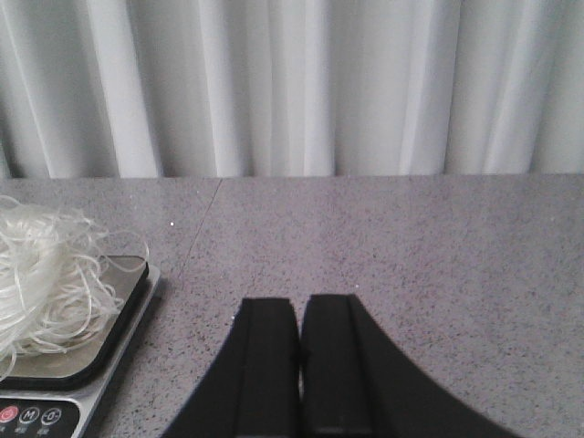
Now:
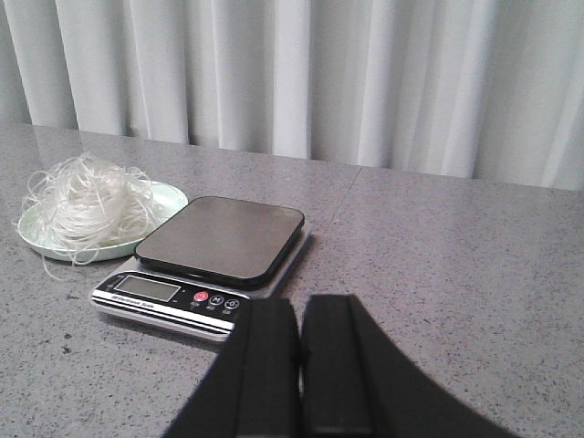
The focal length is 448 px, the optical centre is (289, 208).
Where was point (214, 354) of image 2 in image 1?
out of view
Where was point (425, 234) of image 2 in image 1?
[292, 253]
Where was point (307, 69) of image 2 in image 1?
[138, 77]
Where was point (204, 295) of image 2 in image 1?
[13, 411]
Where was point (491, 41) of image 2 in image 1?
[329, 33]
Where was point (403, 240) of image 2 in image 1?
[269, 265]
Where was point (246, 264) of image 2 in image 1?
[69, 353]
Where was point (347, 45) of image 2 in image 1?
[180, 45]
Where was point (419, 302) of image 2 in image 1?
hidden
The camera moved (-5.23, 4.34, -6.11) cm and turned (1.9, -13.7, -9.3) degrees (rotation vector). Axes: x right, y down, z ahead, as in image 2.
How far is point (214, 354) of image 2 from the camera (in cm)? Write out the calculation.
Same point in image 1: out of view, so can't triangulate
Estimated depth: about 35.4 cm
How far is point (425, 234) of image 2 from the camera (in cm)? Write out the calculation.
Same point in image 1: (292, 253)
Lens distortion: small
With the camera's turn undone = (292, 253) rotated by (-1.9, 13.7, 9.3) degrees = (392, 278)
Disparity in y = 278 - 234 = 44 px
Pixels from centre = 278 - 208 = 70 px
Depth = (focal length * move down - pixels from centre * move ahead) / disparity = (448 * 4.34 - 70 * (-6.11)) / 44 = (1944.32 - (-427.7)) / 44 = 2372.02 / 44 = 53.9 cm
